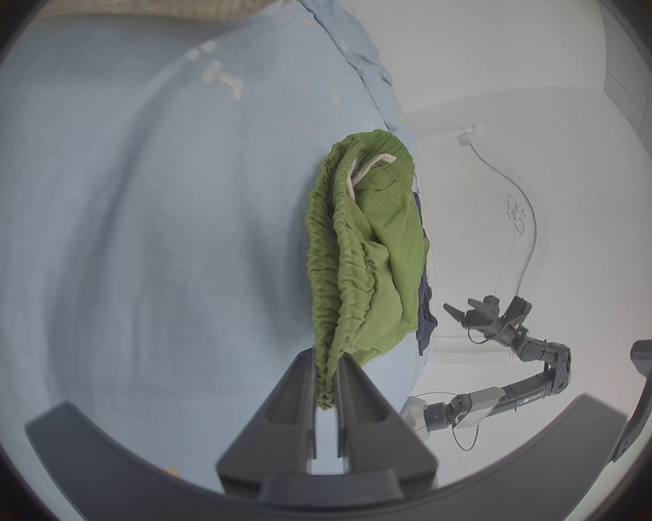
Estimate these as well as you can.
1. Which is closer to where the photo was taken from, pixel x=265, y=363 or pixel x=493, y=236? Answer in a sentence.
Between pixel x=493, y=236 and pixel x=265, y=363, the nearer to the camera turns out to be pixel x=265, y=363.
2. Report the depth difference of pixel x=244, y=188 with respect to pixel x=164, y=192. Answer in a sentence.
The camera's distance to pixel x=244, y=188 is greater than its distance to pixel x=164, y=192 by 4 cm.
3. how far away is pixel x=449, y=160 from the camera in this shot
Answer in a sentence.
The estimated depth of pixel x=449, y=160 from the camera is 100 cm.
4. How far away does pixel x=312, y=97 sit from the point where this was shot? Answer in a sentence.
Seen from the camera, pixel x=312, y=97 lies at a depth of 18 cm.
5. Would pixel x=199, y=176 be more than 4.3 cm from the camera in this shot? Reply YES or NO.
YES
6. Pixel x=493, y=236 and pixel x=164, y=192: distance? Tell me briefly.
Straight-line distance, pixel x=493, y=236 to pixel x=164, y=192: 118 cm.
